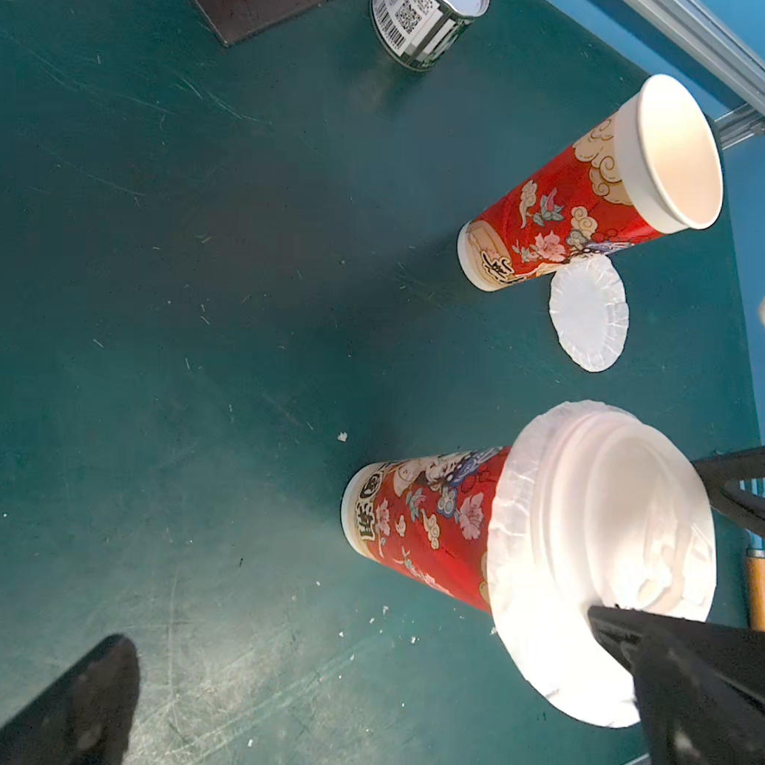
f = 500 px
The axial distance from the jaws to the white lid at [603, 522] is 6.9 centimetres.
I need to move sideways to line up with the white lid at [603, 522], and the move is 7.7 centimetres right.
